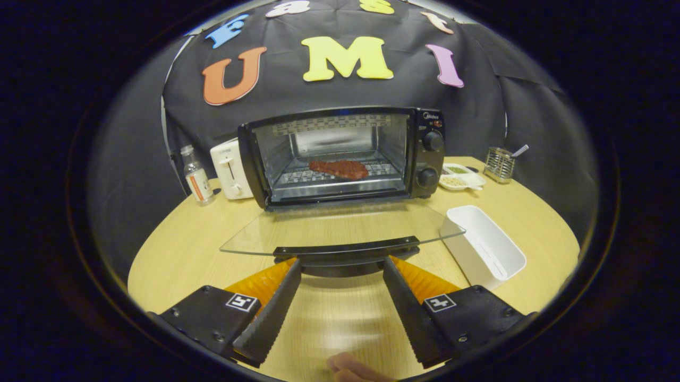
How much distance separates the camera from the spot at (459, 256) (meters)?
I'd say 0.172 m.
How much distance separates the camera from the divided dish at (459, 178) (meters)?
I'd say 0.374 m.
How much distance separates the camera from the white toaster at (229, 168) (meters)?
I'd say 0.324 m.
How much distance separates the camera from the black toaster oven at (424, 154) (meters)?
I'd say 0.253 m.
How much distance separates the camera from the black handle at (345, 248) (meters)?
I'd say 0.148 m.
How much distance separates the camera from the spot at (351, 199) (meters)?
I'd say 0.298 m.
